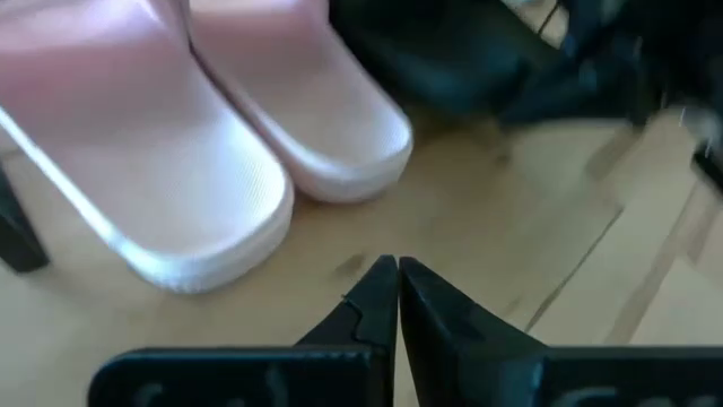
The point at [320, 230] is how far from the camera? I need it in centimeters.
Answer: 22.0
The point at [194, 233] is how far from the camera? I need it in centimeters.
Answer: 17.4
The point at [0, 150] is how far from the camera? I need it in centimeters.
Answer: 18.9
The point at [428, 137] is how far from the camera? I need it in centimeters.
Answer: 30.2
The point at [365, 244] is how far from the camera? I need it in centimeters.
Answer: 22.3
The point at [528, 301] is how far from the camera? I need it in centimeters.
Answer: 23.5
